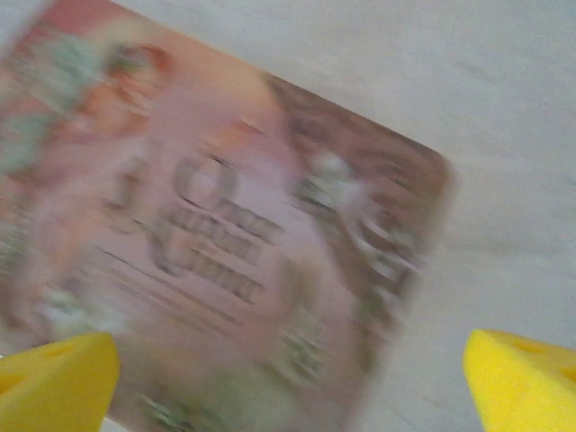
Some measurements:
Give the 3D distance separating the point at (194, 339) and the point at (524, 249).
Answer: Around 24.0cm.
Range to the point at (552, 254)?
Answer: Around 25.7cm.
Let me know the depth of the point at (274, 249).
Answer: Around 16.6cm.
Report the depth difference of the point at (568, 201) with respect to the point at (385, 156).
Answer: Around 8.9cm.
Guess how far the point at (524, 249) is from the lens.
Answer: Around 25.7cm.
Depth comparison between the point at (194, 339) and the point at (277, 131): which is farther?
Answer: The point at (277, 131).
